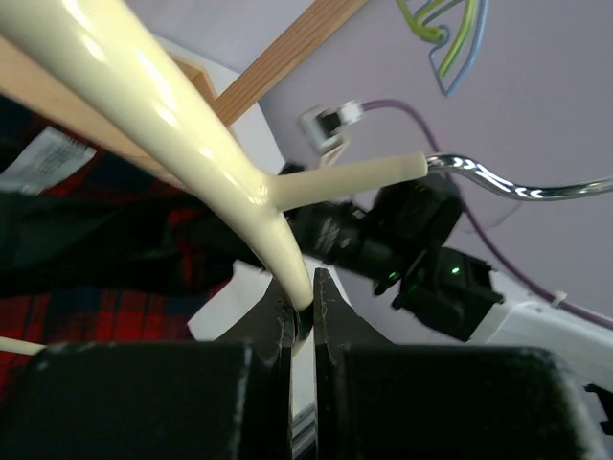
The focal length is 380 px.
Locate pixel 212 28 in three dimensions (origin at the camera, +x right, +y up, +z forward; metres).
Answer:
(-0.192, 0.397, 0.748)

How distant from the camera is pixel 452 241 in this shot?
741mm

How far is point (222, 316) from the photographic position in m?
0.499

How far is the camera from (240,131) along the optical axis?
76.1 cm

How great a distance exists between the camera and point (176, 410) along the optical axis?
31mm

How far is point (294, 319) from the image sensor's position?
0.096 m

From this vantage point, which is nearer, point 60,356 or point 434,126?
point 60,356

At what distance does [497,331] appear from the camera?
334 mm

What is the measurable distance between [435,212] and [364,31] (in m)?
0.663

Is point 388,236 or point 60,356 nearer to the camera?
point 60,356

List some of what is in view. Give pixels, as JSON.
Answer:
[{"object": "cream hanger", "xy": [182, 115]}, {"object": "metal hook", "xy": [515, 188]}]

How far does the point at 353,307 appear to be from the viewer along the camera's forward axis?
84.5 cm

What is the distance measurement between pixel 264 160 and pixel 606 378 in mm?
643

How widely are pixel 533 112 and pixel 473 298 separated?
498 millimetres

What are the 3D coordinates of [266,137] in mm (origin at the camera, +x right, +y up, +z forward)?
(-93, 200, 842)

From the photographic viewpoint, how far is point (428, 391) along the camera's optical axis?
3.2cm

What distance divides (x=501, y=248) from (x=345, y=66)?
51.4 cm
